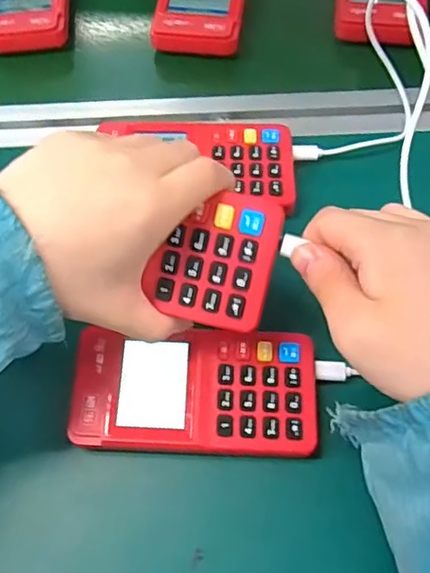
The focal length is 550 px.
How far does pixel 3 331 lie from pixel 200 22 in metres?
0.313

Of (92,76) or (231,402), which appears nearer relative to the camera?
(231,402)

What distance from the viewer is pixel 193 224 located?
278 mm

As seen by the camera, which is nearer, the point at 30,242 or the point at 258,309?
the point at 30,242

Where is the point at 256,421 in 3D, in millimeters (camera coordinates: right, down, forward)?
(22, 73, 300)

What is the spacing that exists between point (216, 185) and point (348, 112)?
0.200m

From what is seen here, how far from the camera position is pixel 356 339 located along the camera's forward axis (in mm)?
238

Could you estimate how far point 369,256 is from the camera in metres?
0.242

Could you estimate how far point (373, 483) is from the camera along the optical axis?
0.269 metres

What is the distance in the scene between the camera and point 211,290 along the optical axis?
0.279 m

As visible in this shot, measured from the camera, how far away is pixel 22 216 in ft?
0.767

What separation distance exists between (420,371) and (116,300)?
13.7cm

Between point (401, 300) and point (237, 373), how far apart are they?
11.0 centimetres

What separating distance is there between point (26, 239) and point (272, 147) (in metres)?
0.206

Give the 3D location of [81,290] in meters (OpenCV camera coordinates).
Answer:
(-0.060, 0.002, 0.244)

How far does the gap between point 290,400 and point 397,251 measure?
0.356ft

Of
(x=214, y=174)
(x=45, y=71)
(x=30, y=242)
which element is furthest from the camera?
(x=45, y=71)

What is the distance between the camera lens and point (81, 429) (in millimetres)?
295

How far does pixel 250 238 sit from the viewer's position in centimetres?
27.5

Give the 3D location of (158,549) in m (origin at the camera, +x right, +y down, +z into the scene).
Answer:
(-0.030, 0.139, 0.292)

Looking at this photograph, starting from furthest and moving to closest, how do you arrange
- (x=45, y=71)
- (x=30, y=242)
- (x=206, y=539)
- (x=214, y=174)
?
(x=45, y=71)
(x=206, y=539)
(x=214, y=174)
(x=30, y=242)

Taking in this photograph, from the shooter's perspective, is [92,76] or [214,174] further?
[92,76]

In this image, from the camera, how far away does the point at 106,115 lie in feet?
1.405
